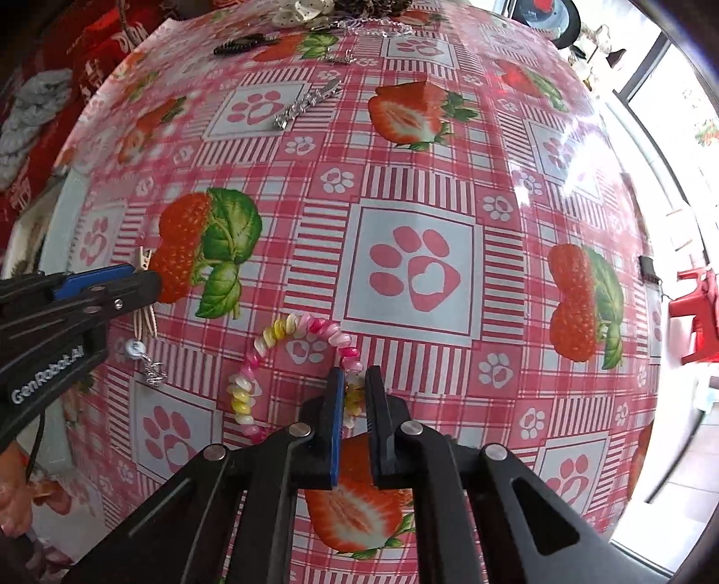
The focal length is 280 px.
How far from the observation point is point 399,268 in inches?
5.59

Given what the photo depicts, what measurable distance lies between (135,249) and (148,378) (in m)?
0.092

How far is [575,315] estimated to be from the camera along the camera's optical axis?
0.134 meters

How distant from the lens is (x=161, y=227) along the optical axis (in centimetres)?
15.3

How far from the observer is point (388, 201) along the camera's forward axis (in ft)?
0.490

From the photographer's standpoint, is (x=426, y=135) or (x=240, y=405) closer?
(x=240, y=405)

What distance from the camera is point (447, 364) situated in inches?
5.21

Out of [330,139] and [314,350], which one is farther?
[330,139]

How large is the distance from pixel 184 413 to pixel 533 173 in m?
0.281

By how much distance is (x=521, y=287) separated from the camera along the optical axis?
0.138m

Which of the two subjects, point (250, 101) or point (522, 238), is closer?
point (522, 238)

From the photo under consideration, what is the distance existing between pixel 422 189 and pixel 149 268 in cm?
18.3

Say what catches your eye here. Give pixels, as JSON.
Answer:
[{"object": "coiled bracelet", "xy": [287, 354]}]

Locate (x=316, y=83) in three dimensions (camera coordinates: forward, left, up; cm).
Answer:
(17.3, 2.9, 18.6)

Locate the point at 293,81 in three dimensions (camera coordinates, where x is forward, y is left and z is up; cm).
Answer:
(17.5, 5.0, 19.3)

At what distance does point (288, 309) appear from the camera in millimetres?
140

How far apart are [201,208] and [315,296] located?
0.100 meters

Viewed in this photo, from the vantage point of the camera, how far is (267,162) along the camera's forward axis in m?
0.158
